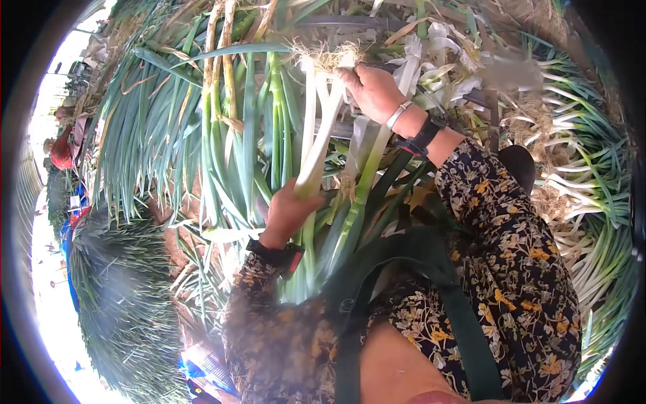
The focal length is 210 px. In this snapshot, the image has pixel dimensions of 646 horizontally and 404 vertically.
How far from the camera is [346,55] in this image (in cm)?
25.6

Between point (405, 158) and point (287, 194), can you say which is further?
point (405, 158)

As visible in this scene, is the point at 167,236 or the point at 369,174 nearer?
the point at 369,174

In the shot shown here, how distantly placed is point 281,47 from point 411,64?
31.9 cm

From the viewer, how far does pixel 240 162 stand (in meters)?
0.472

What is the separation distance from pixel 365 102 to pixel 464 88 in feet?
1.001

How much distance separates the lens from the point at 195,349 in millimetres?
900

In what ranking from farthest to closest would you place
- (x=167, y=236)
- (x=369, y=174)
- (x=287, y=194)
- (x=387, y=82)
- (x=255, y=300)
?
1. (x=167, y=236)
2. (x=369, y=174)
3. (x=287, y=194)
4. (x=255, y=300)
5. (x=387, y=82)

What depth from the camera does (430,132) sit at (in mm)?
237

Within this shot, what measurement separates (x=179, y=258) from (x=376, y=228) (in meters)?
1.208

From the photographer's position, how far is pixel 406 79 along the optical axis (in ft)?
1.267

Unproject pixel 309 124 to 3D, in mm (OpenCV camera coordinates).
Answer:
(-42, -162, 378)

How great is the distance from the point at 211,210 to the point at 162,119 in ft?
1.176

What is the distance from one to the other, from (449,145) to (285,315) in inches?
13.29

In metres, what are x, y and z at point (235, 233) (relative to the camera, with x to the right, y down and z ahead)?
(-0.299, 0.082, 0.598)

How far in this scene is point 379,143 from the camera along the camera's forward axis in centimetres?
40.1

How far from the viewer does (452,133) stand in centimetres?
22.8

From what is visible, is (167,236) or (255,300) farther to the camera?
(167,236)

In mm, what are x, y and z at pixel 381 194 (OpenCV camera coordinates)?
(113, -29, 456)

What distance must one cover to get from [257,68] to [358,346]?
2.192 feet

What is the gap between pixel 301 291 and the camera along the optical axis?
42.7cm

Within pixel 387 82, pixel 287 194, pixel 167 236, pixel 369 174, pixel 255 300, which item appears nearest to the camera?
pixel 387 82

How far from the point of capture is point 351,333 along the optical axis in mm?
196
